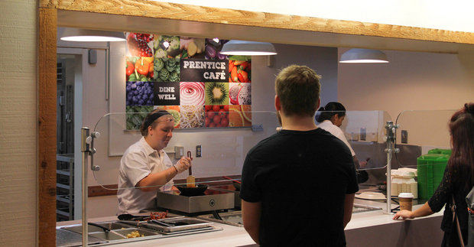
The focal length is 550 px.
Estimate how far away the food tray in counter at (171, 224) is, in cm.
277.5
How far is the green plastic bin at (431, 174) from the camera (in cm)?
363.1
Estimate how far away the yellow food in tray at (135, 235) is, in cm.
260.5
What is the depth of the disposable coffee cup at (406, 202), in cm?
311.3
